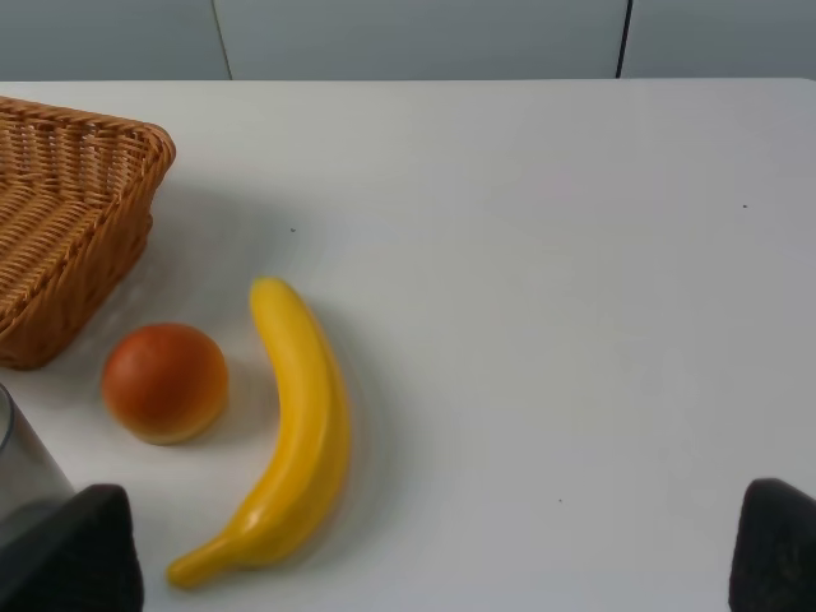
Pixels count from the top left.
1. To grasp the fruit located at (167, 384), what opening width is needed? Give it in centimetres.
Approximately 6.6 centimetres.
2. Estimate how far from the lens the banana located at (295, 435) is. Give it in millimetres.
Approximately 385 millimetres.
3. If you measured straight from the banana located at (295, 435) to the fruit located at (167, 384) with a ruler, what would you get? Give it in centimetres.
Approximately 7.5 centimetres.
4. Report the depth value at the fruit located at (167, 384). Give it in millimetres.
Approximately 403 millimetres.
